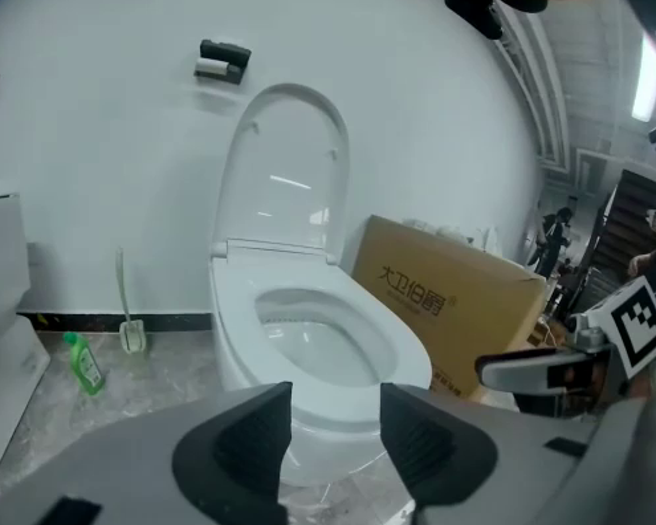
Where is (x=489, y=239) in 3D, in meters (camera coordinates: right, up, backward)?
(1.688, 0.291, -1.762)

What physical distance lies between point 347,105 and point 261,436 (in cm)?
104.8

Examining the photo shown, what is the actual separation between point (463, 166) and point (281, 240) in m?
1.465

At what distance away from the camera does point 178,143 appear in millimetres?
558

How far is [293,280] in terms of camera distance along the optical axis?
48.9 cm

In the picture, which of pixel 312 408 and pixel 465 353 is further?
pixel 465 353

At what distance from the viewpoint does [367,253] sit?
3.282 feet

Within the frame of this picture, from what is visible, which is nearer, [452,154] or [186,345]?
[186,345]

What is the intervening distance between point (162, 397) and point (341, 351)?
590 mm

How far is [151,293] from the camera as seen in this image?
2.146ft

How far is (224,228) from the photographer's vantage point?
19.58 inches

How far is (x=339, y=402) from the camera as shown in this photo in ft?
0.590

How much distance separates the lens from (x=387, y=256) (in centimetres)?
88.2

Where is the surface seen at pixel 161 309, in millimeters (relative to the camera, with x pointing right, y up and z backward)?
(-699, -175, -685)

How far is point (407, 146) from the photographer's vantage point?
3.234ft

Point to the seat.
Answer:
(365, 328)

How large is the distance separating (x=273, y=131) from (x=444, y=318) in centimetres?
79.9

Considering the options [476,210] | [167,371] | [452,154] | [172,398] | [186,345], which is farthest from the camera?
[476,210]
